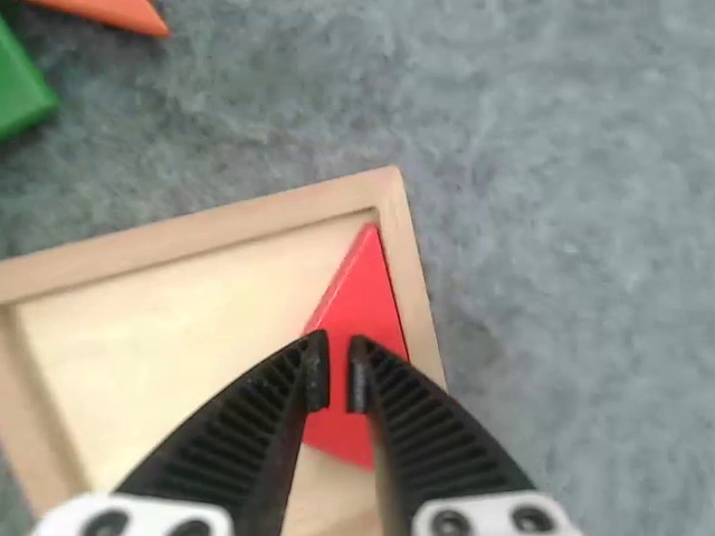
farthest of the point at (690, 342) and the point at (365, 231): The point at (690, 342)
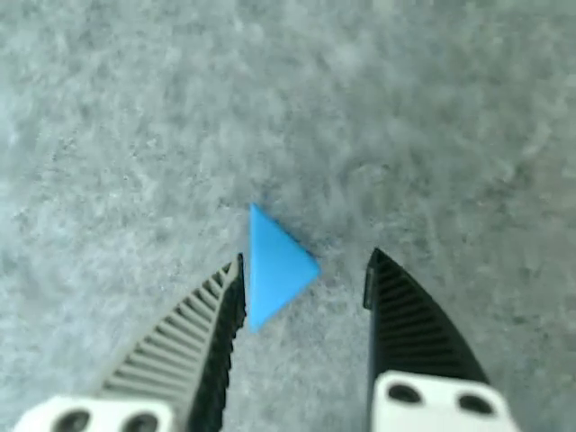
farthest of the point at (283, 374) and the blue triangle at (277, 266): The point at (283, 374)
